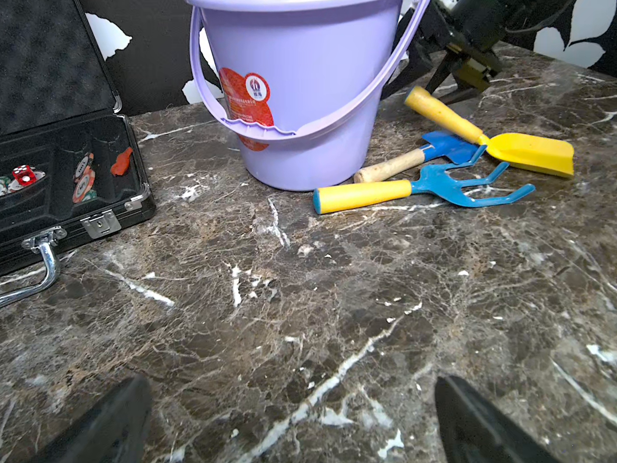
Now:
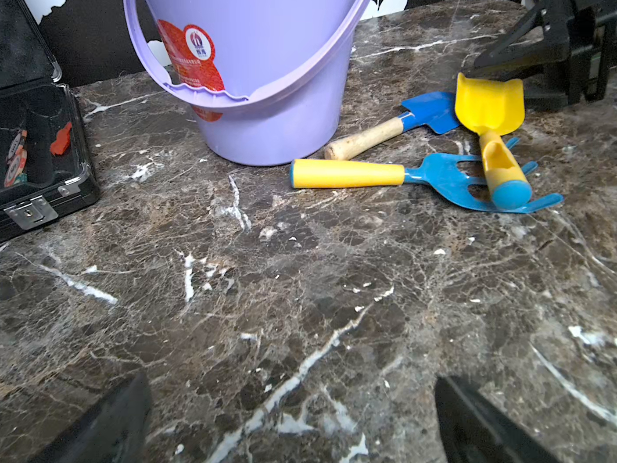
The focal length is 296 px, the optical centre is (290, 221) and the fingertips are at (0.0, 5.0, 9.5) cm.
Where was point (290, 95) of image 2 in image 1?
[331, 131]
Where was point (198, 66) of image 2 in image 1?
[252, 106]
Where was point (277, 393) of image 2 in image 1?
[319, 390]
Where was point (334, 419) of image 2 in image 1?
[371, 415]
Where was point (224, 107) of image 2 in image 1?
[273, 139]
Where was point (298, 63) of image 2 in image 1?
[340, 105]
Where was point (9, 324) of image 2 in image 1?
[81, 319]
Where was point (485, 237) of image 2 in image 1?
[505, 262]
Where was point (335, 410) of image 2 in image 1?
[373, 408]
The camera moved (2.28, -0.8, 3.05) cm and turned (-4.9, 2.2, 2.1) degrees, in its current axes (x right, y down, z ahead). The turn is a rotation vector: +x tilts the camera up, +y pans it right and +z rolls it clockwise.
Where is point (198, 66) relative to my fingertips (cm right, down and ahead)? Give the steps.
Match in image 1: (252, 106)
Lens distortion: small
Without the rotation = (252, 106) rotated by (4.9, -2.2, -2.1) degrees = (234, 77)
Disparity in x = 234 − 198 = 36 px
Pixels from centre = 234 − 290 = -56 px
Depth = (focal length × move right − pixels from centre × move ahead) / disparity = (296 × 2.28 − (-56) × 3.05) / 36 = (674.88 − (-170.8)) / 36 = 845.68 / 36 = 23.5 cm
Right of the camera ≈ -7.3 cm
Down from the camera ≈ -11.5 cm
Offset = (right, down, depth) − fingertips = (-7.3, -11.5, 23.5) − (0.0, 5.0, 9.5) = (-7.3, -16.5, 14.0) cm
Between the fingers? no
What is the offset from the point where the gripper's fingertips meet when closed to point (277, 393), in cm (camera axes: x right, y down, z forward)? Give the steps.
Match in image 1: (319, 390)
Lens distortion: small
Without the rotation = (319, 390) rotated by (4.9, -2.2, -2.1) degrees = (312, 357)
Disparity in y = 357 − 393 = -36 px
Pixels from centre = 357 − 221 = 136 px
Depth = (focal length × move down − pixels from centre × move ahead) / disparity = (296 × (-0.8) − 136 × 3.05) / (-36) = (-236.8 − 414.8) / (-36) = -651.6 / (-36) = 18.1 cm
Right of the camera ≈ -0.8 cm
Down from the camera ≈ 9.9 cm
Offset = (right, down, depth) − fingertips = (-0.8, 9.9, 18.1) − (0.0, 5.0, 9.5) = (-0.8, 4.9, 8.6) cm
Between the fingers? no
